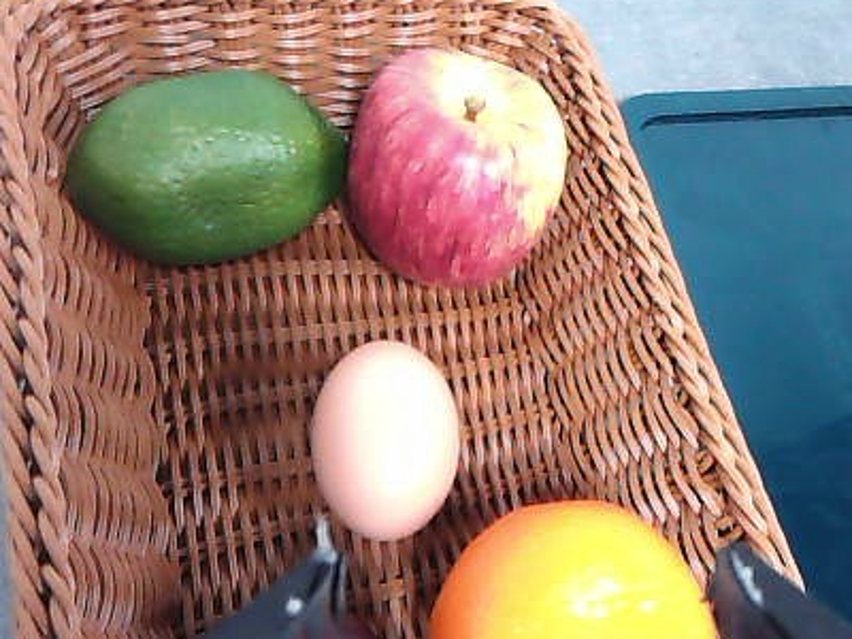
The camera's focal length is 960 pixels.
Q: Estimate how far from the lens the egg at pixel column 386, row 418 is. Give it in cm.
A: 27.9
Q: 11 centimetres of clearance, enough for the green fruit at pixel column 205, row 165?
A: yes
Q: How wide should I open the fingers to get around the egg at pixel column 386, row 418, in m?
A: 0.043
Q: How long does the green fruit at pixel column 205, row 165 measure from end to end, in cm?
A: 8.3
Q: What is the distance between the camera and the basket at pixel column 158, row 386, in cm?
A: 30.5
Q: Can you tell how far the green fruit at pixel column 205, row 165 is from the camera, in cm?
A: 28.6
